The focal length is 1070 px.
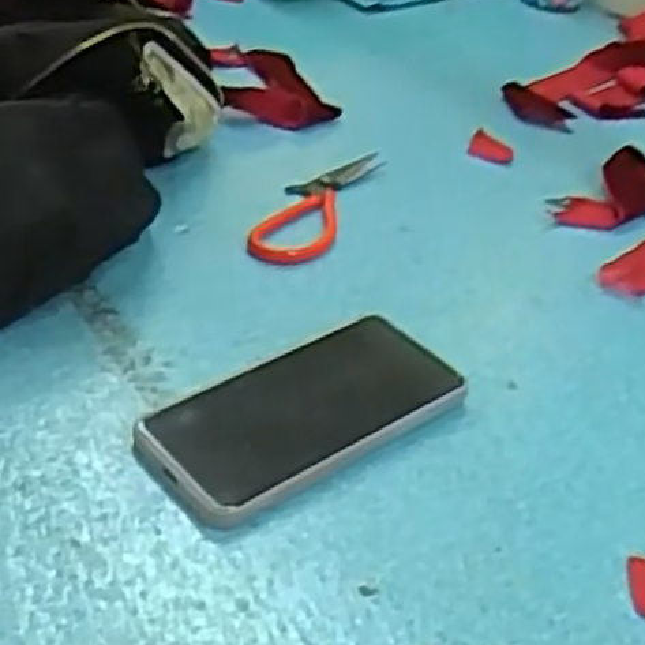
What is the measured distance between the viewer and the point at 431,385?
1.834 ft

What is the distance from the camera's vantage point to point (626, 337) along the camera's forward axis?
62.8 cm

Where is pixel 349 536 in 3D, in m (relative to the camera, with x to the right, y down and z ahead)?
(0.012, 0.095, 0.484)

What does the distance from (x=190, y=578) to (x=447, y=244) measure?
314 millimetres

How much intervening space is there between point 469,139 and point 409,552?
41.0cm

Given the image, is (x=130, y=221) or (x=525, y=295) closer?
(x=130, y=221)

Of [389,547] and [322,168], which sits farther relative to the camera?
[322,168]

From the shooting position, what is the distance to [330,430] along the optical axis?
1.694 ft

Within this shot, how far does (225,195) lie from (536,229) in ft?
0.690

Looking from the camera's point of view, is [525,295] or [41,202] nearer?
[41,202]

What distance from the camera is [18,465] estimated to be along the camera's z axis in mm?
499

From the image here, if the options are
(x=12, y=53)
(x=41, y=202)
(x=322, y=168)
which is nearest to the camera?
(x=41, y=202)

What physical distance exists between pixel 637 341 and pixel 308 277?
0.195m

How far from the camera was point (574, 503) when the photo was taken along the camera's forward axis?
1.707 ft

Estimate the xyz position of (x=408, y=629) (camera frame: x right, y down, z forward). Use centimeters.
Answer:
(3.5, 12.5, 45.0)

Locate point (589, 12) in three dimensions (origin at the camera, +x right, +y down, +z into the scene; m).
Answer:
(0.272, -0.315, 1.080)

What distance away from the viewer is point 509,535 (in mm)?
497

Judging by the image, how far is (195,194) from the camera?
714 mm

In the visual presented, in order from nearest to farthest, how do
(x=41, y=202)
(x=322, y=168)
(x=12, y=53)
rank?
(x=41, y=202), (x=12, y=53), (x=322, y=168)

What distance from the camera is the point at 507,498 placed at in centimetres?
51.7

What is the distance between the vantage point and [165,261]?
0.649 metres

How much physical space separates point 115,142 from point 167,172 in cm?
6.7

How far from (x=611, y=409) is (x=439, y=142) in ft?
1.007
